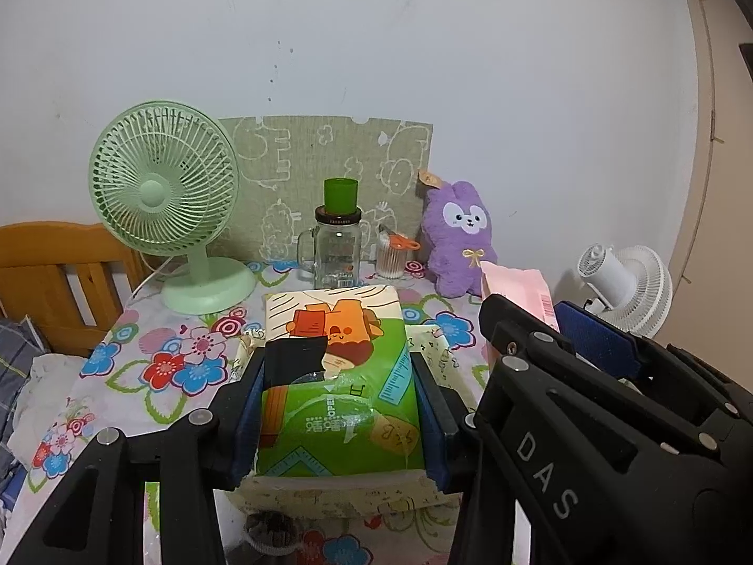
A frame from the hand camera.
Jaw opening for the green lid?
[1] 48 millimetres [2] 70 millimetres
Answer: [1] 48 millimetres
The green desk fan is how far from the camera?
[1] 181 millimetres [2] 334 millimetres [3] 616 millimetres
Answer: [2] 334 millimetres
